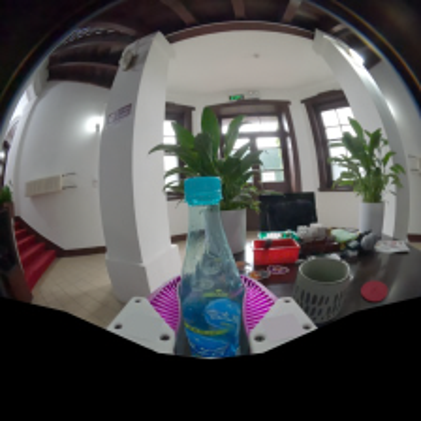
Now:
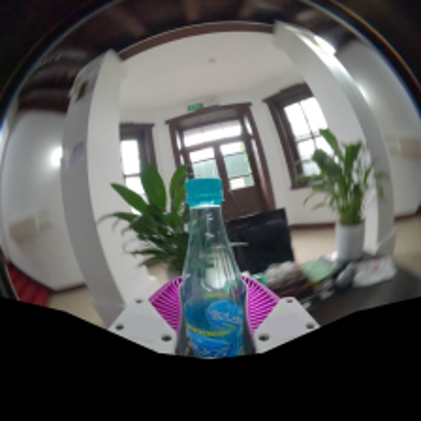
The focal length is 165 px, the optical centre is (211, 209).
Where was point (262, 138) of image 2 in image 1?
[297, 136]
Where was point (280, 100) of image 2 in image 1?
[318, 104]
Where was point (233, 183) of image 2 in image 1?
[265, 175]
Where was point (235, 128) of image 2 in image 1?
[273, 124]
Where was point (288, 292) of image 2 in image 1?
[316, 247]
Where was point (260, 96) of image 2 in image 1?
[299, 97]
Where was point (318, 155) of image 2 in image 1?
[346, 135]
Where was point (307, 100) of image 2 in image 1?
[342, 108]
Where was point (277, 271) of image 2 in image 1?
[307, 228]
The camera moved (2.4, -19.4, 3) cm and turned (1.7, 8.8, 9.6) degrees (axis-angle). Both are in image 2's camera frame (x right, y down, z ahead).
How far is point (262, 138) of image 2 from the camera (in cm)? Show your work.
In image 1: (297, 136)
Lens distortion: too large to triangulate
Depth ≈ 318.5 cm
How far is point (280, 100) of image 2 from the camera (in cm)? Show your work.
In image 1: (318, 104)
Lens distortion: too large to triangulate
Depth ≈ 282.6 cm
